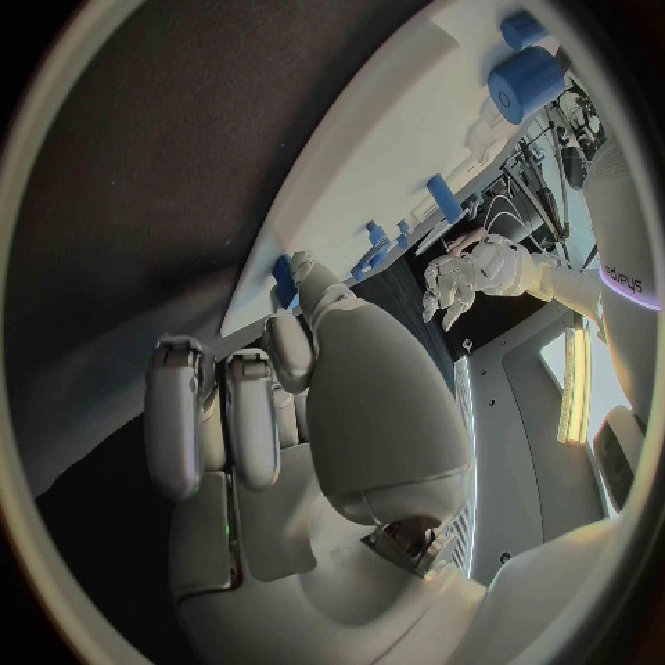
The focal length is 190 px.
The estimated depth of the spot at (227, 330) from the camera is 0.165 metres.
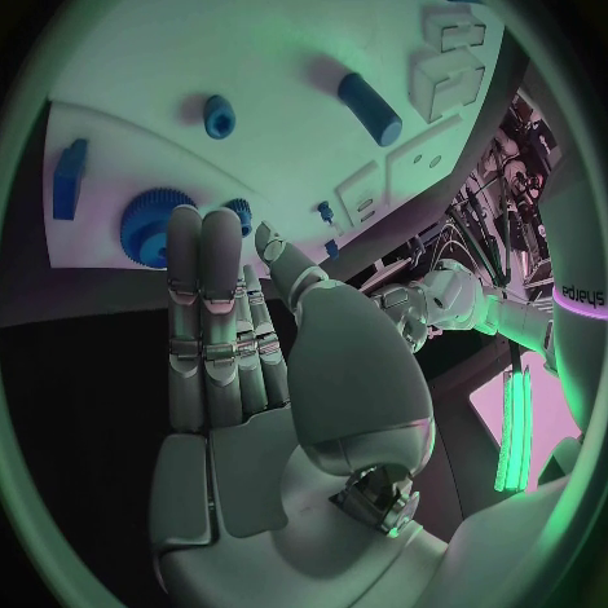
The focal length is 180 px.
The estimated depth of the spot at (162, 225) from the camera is 0.083 metres.
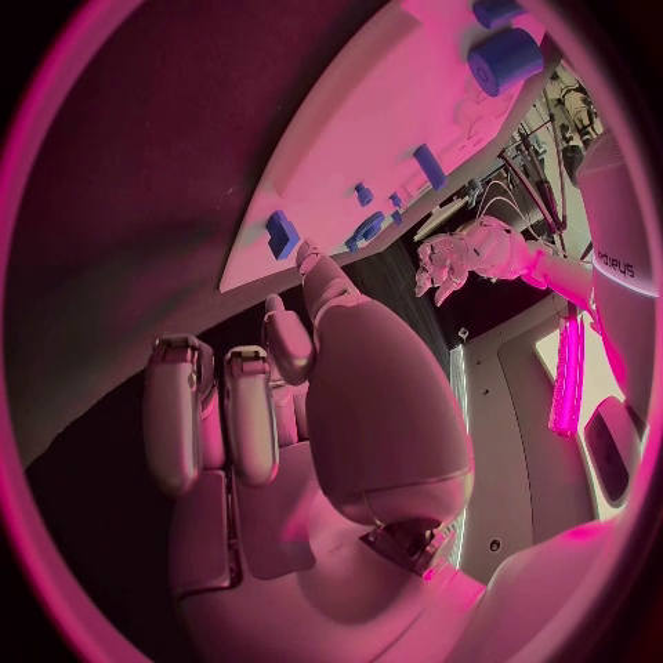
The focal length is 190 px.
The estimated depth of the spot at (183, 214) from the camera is 0.075 metres.
